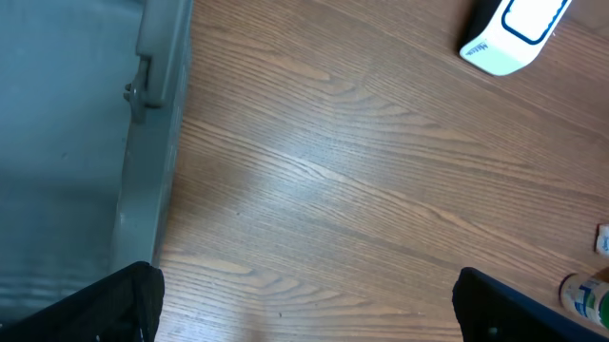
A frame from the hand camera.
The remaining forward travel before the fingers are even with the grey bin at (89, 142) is 266 mm.
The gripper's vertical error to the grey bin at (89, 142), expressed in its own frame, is 55 mm down.
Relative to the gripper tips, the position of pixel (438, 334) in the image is lower.
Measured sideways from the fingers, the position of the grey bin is 254 mm to the left.
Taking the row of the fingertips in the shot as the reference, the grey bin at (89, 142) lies above it.
